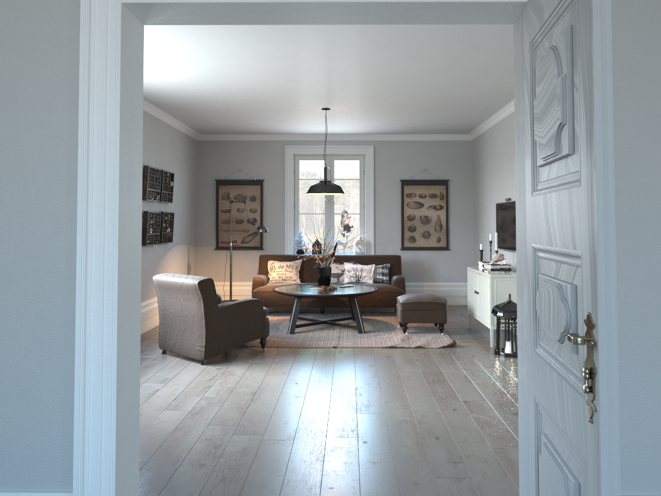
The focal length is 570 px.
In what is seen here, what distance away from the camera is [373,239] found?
30.1 ft

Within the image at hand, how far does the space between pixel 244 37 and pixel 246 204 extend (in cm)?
499

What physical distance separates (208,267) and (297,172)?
211 centimetres

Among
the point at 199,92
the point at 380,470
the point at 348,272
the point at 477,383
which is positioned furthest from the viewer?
the point at 348,272

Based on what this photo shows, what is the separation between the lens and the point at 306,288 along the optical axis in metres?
7.18

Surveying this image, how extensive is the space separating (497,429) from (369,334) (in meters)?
3.08

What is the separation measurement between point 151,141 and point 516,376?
502 centimetres

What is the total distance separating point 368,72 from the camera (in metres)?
5.37

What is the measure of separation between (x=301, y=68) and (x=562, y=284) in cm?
416

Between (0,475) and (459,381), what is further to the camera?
(459,381)

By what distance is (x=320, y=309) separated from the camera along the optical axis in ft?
26.5

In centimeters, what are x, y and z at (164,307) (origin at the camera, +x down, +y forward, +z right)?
(62, 568, -164)

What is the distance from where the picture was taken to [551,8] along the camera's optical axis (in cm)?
164

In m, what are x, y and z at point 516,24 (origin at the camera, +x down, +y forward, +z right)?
(-0.82, 2.15, 0.70)

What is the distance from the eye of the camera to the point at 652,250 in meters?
1.98

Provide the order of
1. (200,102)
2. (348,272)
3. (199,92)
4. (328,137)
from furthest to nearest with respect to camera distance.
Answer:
(328,137) > (348,272) > (200,102) > (199,92)

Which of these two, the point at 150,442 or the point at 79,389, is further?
the point at 150,442

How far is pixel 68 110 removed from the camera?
2023mm

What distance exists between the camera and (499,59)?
16.1 ft

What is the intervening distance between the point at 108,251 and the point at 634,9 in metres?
2.01

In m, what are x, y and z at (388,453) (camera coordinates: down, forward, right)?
(1.20, 3.27, 0.33)

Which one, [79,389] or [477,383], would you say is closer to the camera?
[79,389]

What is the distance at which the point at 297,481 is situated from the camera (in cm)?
293
